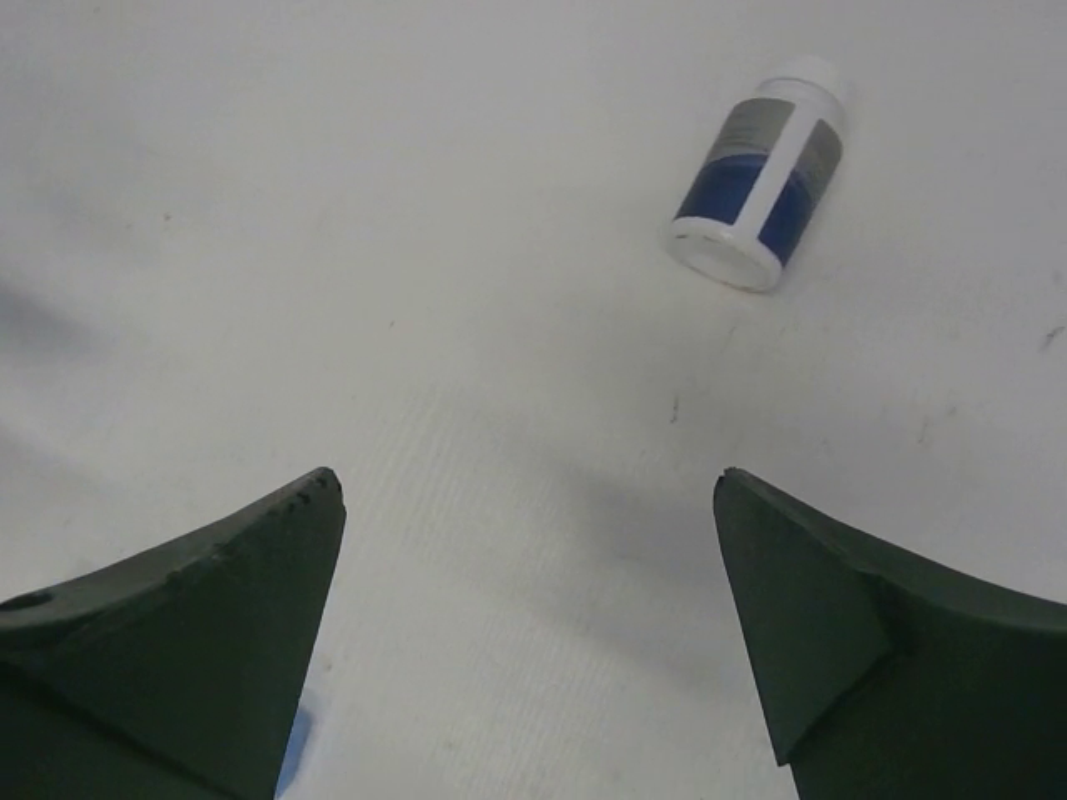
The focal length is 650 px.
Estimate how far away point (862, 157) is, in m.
0.288
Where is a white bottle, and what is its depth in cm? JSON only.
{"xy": [757, 190], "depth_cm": 24.8}
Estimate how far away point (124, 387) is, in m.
0.374
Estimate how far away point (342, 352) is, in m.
0.340
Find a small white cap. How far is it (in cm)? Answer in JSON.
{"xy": [812, 70], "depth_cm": 26.5}
